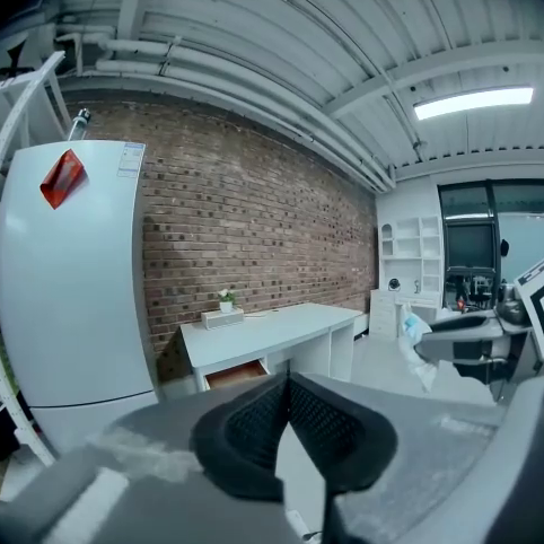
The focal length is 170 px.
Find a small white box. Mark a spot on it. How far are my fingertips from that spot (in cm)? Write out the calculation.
Where the fingertips would meet: pixel (295, 363), depth ≈ 11.0 cm
Small white box: pixel (217, 318), depth ≈ 94.6 cm
Ahead = object depth - fingertip depth = 94.6 - 11.0 = 83.6 cm
Right of the fingertips ≈ -39.4 cm
Down from the fingertips ≈ 14.5 cm
Total distance = sqrt(ahead^2 + right^2 + down^2) = sqrt(83.6^2 + (-39.4)^2 + 14.5^2) = 93.5 cm
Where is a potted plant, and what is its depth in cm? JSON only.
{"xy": [225, 297], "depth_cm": 102.2}
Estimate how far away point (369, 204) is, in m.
2.625
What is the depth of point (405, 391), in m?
1.165
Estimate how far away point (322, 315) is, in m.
1.216
